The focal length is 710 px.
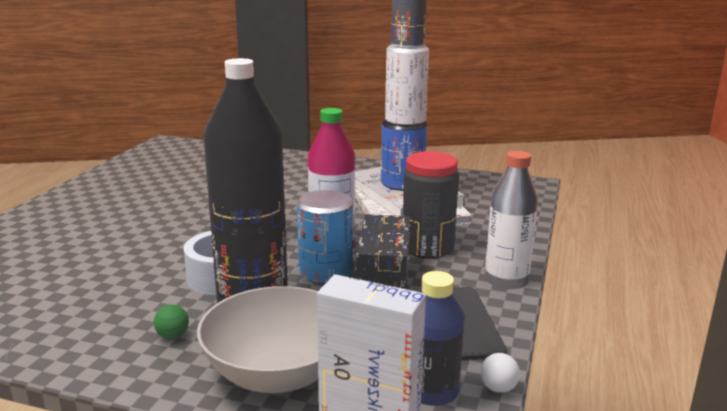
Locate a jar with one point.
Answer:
[431,203]

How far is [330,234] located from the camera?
912 mm

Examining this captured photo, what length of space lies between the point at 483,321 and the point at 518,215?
0.145 metres

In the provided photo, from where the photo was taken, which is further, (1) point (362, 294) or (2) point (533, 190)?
(2) point (533, 190)

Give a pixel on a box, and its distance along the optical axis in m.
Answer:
(384, 250), 0.874 m

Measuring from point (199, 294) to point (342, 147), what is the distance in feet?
0.899

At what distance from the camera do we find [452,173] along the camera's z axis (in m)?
0.975

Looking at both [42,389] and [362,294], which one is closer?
[362,294]

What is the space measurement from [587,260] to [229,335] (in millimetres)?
2288

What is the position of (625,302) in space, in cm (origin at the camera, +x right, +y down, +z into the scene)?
(93.3, 34.5, 252.2)

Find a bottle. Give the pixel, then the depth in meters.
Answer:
[245,187], 0.774 meters

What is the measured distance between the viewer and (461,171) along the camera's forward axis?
135.4 cm

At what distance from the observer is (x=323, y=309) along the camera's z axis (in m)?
0.602

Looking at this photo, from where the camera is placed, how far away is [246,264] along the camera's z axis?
81.0cm

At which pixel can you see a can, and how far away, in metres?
(398, 150), 1.139 metres

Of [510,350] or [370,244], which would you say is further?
[370,244]

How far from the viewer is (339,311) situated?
596 millimetres

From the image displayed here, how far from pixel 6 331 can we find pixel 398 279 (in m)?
0.471

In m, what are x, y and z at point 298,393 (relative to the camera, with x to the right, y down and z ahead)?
(-0.068, 0.195, 0.732)

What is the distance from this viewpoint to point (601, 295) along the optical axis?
256.3 centimetres

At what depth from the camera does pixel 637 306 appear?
2499 mm
